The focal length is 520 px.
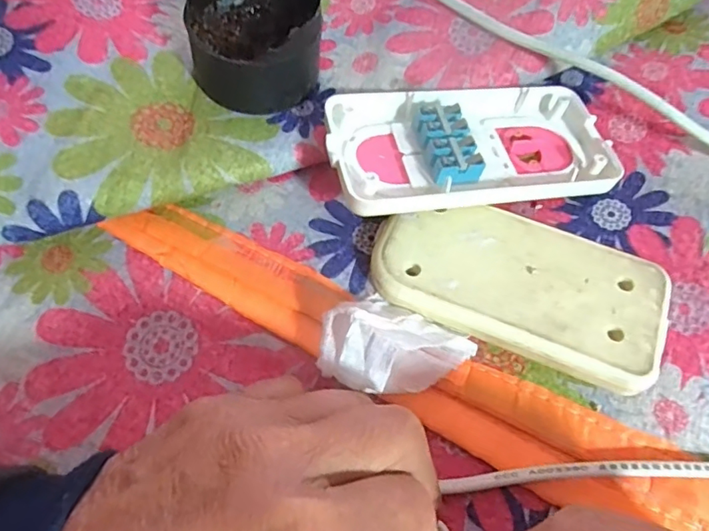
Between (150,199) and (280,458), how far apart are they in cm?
13.2

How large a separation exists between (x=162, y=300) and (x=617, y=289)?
0.185 meters

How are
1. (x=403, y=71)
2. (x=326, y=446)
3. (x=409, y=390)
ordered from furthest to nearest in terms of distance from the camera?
(x=403, y=71) > (x=409, y=390) > (x=326, y=446)

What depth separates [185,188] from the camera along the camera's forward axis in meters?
0.219

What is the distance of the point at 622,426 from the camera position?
19.5 cm

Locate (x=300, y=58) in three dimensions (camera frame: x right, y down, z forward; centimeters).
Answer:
(-2.3, -8.9, 22.4)

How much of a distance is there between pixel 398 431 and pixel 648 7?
24.2cm

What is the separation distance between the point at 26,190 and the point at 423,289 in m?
0.158

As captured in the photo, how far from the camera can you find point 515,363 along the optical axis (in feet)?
0.676

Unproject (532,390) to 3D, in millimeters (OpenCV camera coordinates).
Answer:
(68, 48, 201)

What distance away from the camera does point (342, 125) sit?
230 millimetres

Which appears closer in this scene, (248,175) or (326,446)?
(326,446)

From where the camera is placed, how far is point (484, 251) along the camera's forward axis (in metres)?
0.212

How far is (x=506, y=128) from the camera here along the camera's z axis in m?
0.248

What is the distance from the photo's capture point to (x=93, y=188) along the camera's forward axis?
0.684 ft

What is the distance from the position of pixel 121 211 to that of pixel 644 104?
246mm

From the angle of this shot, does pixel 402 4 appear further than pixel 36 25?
Yes

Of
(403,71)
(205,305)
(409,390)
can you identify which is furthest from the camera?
(403,71)

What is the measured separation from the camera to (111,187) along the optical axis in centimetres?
21.0

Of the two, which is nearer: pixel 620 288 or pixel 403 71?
pixel 620 288

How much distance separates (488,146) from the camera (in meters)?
0.240

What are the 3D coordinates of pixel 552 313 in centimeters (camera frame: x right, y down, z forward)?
(7.5, 1.8, 19.9)

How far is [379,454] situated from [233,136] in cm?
14.9
